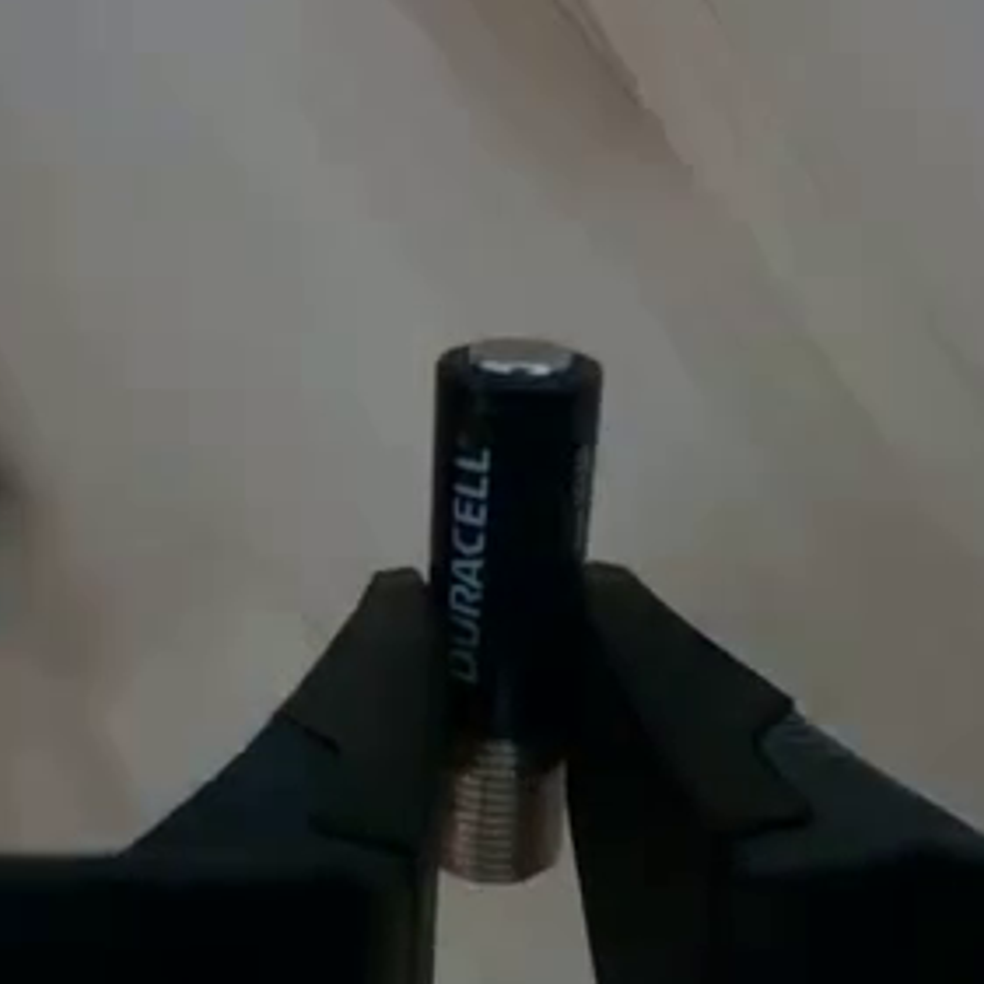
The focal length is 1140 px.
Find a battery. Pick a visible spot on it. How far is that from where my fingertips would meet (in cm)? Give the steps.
Where the fingertips would meet: pixel (477, 604), depth ≈ 10.9 cm
Battery: pixel (513, 586), depth ≈ 9.2 cm
Forward = object depth - fingertip depth = 9.2 - 10.9 = -1.7 cm
Right of the fingertips ≈ 0.1 cm
Down from the fingertips ≈ -0.4 cm
Distance = sqrt(forward^2 + right^2 + down^2) = sqrt((-1.7)^2 + 0.1^2 + (-0.4)^2) = 1.7 cm
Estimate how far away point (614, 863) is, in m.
0.08
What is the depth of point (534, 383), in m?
0.09
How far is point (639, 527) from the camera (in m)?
0.17
